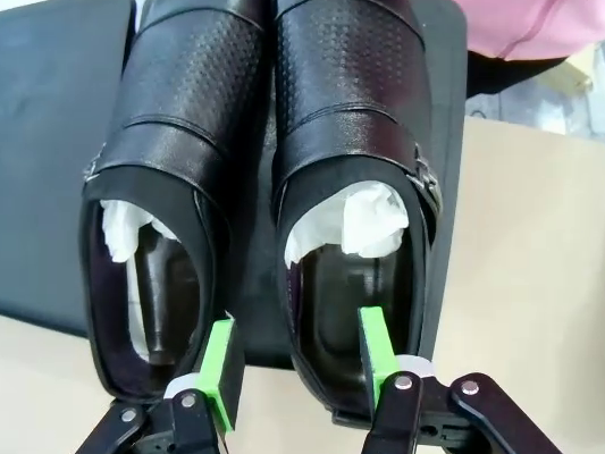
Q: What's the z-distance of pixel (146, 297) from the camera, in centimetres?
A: About 22.6 cm from the camera.
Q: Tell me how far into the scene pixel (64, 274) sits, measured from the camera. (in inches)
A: Approximately 10.6 in.
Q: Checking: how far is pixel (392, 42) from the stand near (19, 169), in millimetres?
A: Straight line: 271 mm.
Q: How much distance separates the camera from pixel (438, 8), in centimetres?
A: Around 22.5 cm.
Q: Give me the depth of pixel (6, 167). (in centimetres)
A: Looks like 25.8 cm.
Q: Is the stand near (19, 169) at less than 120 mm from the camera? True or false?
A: false
